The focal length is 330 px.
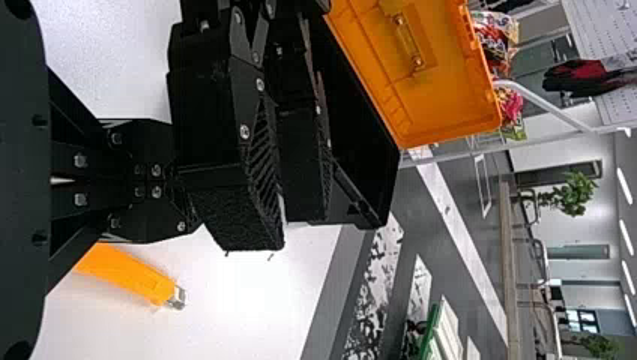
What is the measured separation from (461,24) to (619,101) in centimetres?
78.9

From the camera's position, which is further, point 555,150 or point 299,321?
point 555,150

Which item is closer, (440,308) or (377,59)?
(377,59)

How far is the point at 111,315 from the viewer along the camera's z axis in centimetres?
31.8

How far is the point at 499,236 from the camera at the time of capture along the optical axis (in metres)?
6.79

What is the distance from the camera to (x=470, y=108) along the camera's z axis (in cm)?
54.6

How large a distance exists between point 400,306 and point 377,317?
0.39 metres

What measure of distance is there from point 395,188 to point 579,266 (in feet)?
34.59

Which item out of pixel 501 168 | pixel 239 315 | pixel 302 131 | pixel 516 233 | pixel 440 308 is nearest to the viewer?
pixel 302 131

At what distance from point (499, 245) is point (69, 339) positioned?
749.8 centimetres

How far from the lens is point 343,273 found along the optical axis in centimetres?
198.8

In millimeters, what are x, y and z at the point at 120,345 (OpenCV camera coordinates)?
(-201, 166, 320)

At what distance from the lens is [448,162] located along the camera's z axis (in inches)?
173.13

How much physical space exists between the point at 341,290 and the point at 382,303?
0.49 meters

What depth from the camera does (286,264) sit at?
0.53 metres

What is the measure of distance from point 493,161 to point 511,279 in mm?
3052

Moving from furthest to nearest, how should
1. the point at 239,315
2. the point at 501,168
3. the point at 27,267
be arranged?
the point at 501,168 > the point at 239,315 > the point at 27,267

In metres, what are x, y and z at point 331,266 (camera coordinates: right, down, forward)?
(0.045, 0.513, 1.907)

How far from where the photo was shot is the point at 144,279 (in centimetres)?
33.5

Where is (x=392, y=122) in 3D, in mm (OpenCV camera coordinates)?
(129, -106, 610)

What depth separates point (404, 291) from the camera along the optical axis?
8.601 ft

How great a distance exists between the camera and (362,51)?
53.0 cm

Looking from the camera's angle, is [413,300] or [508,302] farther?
[508,302]
